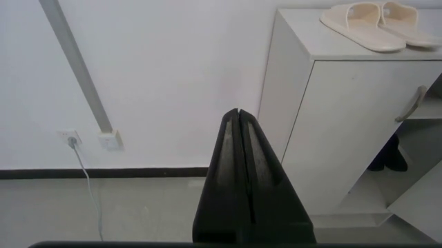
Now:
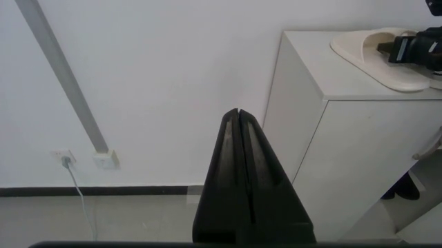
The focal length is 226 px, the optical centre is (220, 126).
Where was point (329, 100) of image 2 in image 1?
[315, 61]
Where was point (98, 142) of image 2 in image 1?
[103, 121]
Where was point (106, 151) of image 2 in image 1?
[110, 131]
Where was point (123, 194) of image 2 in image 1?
[127, 176]
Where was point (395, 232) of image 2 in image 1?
[386, 206]
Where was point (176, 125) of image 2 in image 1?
[177, 104]
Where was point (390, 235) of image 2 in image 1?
[381, 209]
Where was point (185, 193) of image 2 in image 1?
[186, 175]
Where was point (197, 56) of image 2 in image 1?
[197, 34]
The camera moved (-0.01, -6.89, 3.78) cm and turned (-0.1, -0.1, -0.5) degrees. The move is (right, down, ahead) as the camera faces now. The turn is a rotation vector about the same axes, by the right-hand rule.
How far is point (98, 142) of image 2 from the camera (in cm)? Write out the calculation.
Same point in image 1: (103, 121)
Lens distortion: small
Without the rotation = (103, 121) rotated by (0.1, 0.1, 0.5) degrees = (104, 120)
Shift in y = 120 - 142 = -22 px
Pixels from centre = 120 - 126 = -6 px
Depth = (focal length × move down - pixels from centre × move ahead) / shift = (226 × (-6.89) - (-6) × 3.78) / (-22) = (-1557.14 - (-22.68)) / (-22) = -1534.46 / (-22) = 69.7 cm
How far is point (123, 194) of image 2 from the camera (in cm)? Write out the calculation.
Same point in image 1: (127, 176)
Lens distortion: small
Without the rotation = (127, 176) rotated by (0.1, 0.1, 0.5) degrees = (127, 175)
Shift in y = 175 - 194 = -19 px
Pixels from centre = 175 - 126 = 49 px
Depth = (focal length × move down - pixels from centre × move ahead) / shift = (226 × (-6.89) - 49 × 3.78) / (-19) = (-1557.14 - 185.22) / (-19) = -1742.36 / (-19) = 91.7 cm
